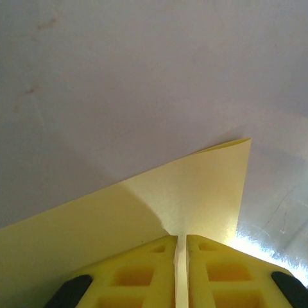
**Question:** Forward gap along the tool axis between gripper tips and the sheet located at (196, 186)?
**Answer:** 0.3in

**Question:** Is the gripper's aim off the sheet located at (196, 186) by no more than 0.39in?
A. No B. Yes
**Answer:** A.

